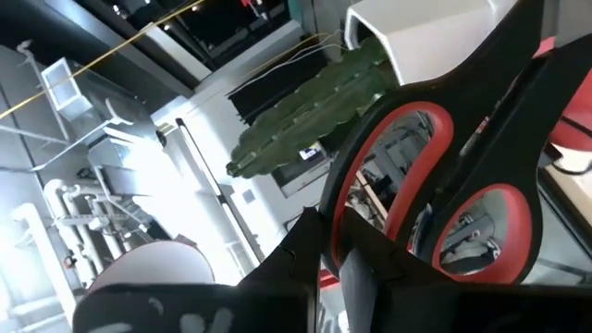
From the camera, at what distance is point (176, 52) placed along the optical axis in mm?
4476

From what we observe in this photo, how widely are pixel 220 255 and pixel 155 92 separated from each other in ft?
8.114

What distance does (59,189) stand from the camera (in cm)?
239.4

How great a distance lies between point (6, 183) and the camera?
7.439ft

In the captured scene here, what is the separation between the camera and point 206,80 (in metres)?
5.228

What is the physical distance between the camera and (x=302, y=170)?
442.8 centimetres

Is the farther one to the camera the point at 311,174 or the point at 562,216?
the point at 311,174

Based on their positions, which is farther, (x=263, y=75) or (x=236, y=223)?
(x=263, y=75)

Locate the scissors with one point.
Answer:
(435, 185)

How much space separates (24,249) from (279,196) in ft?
9.118

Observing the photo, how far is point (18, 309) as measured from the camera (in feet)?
6.472

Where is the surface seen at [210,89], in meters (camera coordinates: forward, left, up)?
(4.902, 1.448, 1.321)

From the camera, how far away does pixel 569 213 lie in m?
0.403

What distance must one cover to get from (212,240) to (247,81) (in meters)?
2.607

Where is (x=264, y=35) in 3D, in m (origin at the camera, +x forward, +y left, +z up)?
(5.199, 0.604, 2.338)

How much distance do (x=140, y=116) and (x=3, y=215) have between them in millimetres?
1889

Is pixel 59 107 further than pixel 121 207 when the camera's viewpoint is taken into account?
Yes

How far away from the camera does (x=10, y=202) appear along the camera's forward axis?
2.215 metres
